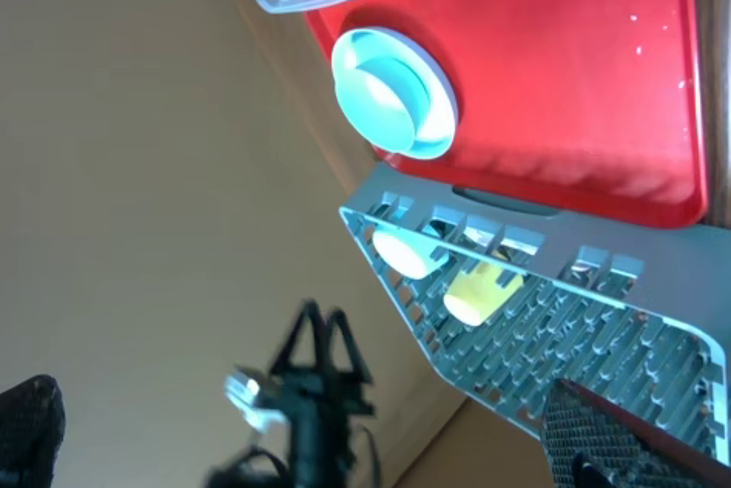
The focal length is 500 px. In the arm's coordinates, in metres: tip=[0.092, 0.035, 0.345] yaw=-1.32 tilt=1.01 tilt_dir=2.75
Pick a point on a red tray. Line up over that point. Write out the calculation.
Red tray: pixel (551, 19)
Going straight down, the gripper lands: above the picture
Gap right in the picture ≈ -0.060 m
Gap up in the picture ≈ -0.208 m
Picture right, in the arm's axes = (cos(yaw), sin(yaw)) = (cos(-1.32), sin(-1.32)) = (0.248, -0.969)
Picture up, in the arm's axes = (-sin(yaw), cos(yaw)) = (0.969, 0.248)
Move = gap right × picture right + gap up × picture up = -0.060 × (0.248, -0.969) + (-0.208) × (0.969, 0.248) = (-0.216, 0.007) m
New position = tip + move = (0.092, 0.035) + (-0.216, 0.007) = (-0.124, 0.042) m
Distance to move = √((-0.216)² + 0.007²) = 0.216 m
Lined up to begin with (within 0.02 m)? 0.216 ≥ 0.02, so no
